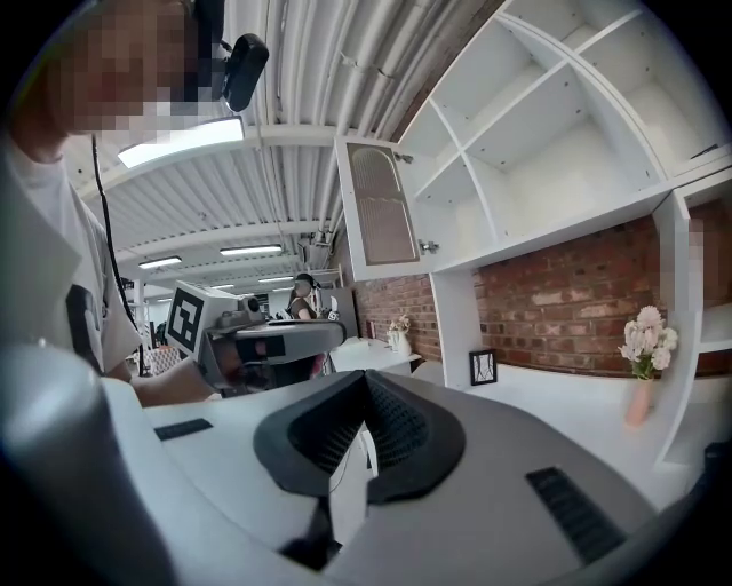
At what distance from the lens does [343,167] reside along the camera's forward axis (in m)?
0.589

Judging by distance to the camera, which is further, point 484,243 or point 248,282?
point 248,282

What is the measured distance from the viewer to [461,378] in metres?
0.623

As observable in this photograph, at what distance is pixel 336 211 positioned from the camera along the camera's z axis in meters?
2.320

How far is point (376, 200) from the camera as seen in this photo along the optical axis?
0.603 metres

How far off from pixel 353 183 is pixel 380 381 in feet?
2.184

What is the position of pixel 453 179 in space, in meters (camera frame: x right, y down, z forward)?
(0.319, -0.400, 0.541)

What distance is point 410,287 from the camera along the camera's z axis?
131.7 cm

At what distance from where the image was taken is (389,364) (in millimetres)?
1166

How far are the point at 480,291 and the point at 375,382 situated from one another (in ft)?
2.766

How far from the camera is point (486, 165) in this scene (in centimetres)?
42.8

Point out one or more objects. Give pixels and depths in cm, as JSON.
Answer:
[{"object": "cabinet door", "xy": [383, 206], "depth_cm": 60.6}]

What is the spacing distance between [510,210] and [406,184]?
412 millimetres

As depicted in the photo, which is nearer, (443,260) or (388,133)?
(443,260)

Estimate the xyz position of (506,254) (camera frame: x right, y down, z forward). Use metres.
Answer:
(0.443, -0.104, 0.461)

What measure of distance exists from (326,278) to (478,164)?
333.0 centimetres

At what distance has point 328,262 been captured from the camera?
4140mm
